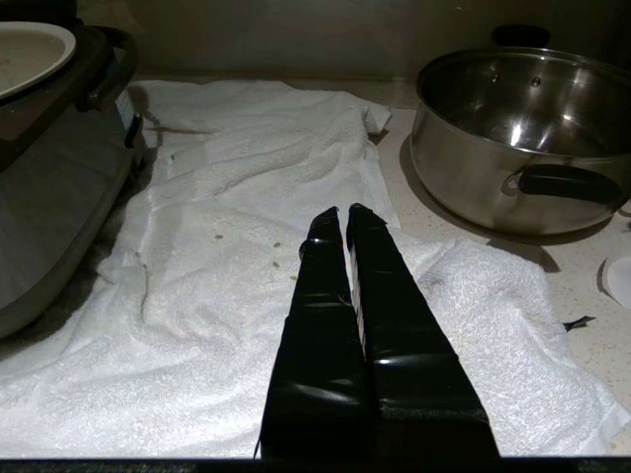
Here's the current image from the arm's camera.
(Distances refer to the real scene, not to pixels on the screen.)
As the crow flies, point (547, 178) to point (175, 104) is 512 millimetres.
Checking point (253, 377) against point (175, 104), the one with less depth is point (253, 377).
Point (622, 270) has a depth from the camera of 398 millimetres.
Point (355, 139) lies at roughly 529 millimetres from the camera.
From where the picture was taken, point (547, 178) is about 313 millimetres away.
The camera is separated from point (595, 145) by 473 millimetres.
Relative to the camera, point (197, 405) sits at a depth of 304 millimetres.
